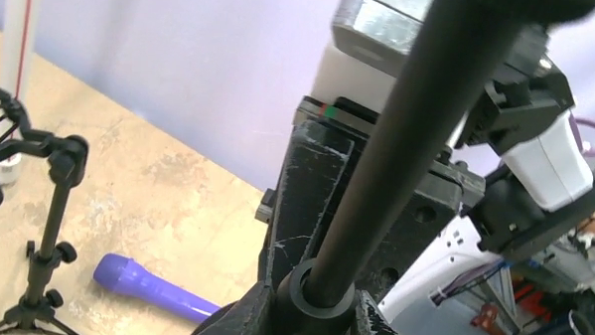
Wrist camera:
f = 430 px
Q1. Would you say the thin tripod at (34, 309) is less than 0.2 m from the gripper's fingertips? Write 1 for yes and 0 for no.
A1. 0

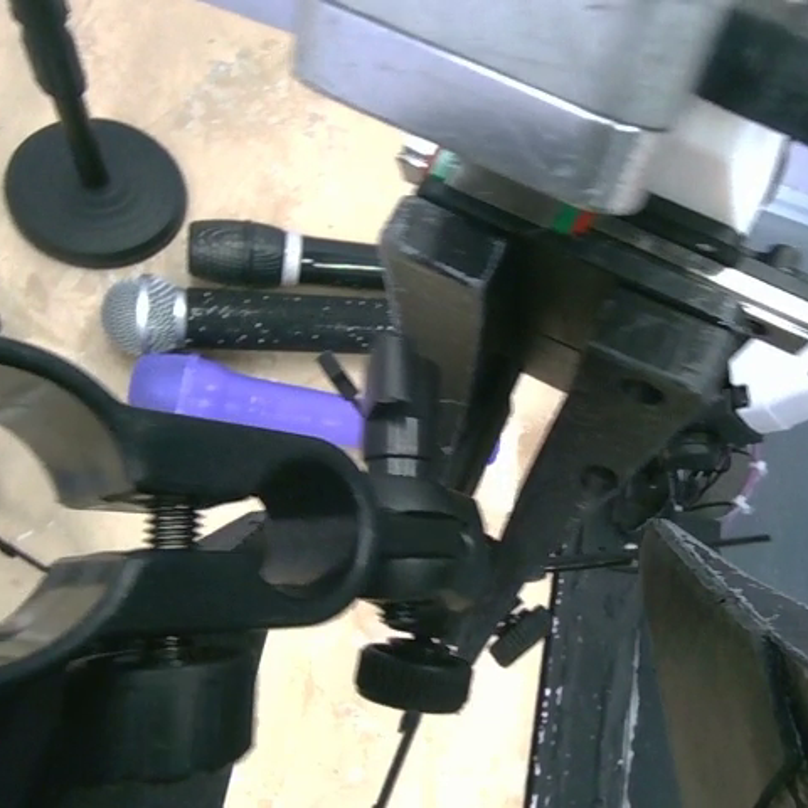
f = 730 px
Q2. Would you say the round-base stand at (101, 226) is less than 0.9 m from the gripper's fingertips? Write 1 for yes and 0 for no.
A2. 1

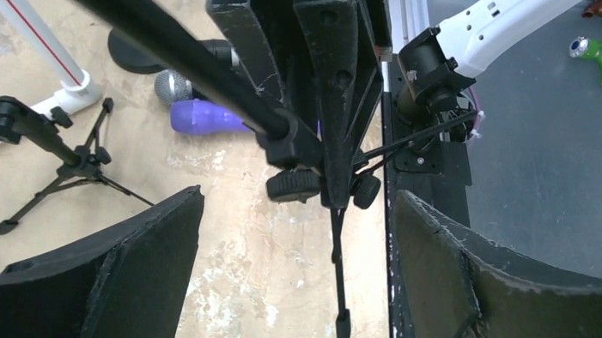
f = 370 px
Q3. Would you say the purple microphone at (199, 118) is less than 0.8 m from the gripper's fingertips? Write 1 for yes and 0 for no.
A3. 1

